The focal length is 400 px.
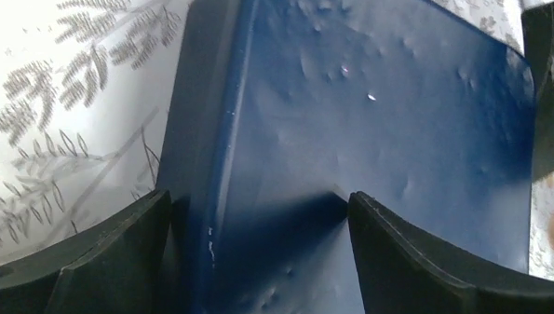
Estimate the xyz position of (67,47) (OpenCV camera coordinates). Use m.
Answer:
(-0.081, -0.042, 0.150)

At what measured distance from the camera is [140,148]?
166 millimetres

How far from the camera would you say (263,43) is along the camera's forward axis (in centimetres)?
13.3

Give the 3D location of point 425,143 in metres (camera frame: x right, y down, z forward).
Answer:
(0.065, -0.006, 0.176)

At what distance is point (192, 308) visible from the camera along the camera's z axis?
0.117 meters

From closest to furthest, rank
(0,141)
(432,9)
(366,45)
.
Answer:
1. (0,141)
2. (366,45)
3. (432,9)

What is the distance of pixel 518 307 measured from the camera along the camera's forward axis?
0.052 metres

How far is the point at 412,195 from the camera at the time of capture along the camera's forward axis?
170 mm

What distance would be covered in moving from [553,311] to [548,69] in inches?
9.53

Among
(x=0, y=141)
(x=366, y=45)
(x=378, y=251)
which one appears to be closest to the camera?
(x=378, y=251)

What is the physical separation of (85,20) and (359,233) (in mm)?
132

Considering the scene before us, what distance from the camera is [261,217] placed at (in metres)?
0.130

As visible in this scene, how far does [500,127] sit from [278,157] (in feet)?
0.453

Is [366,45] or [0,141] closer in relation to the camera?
[0,141]

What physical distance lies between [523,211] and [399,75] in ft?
0.378

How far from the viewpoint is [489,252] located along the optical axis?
20.0cm

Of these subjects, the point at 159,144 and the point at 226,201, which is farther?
the point at 159,144

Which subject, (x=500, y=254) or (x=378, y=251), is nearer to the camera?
(x=378, y=251)

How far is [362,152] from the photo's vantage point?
0.155 meters

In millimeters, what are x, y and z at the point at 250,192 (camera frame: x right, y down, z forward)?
(-8, 11, 128)

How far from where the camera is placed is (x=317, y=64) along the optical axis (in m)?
0.145

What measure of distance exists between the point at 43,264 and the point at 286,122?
0.274ft
